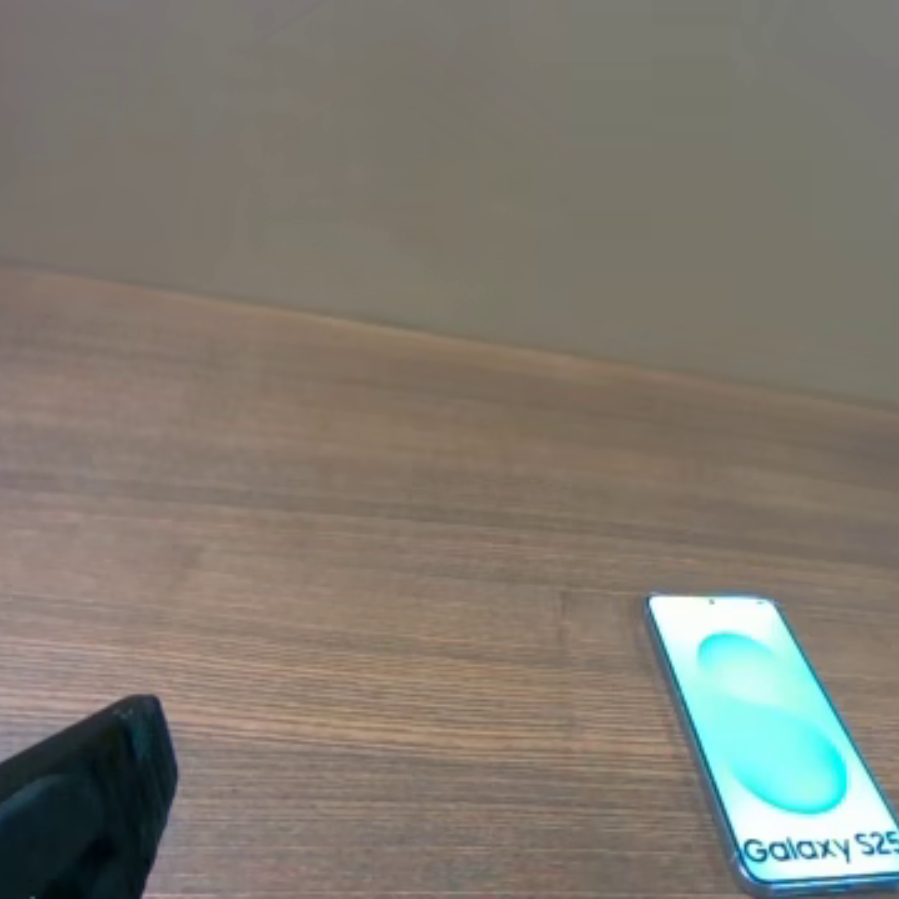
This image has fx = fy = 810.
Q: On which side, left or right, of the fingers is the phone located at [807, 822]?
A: Right
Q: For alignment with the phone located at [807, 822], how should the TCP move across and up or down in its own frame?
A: 8.5 cm right and 17.6 cm down
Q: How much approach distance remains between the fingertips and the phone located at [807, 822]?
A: 13.2 cm
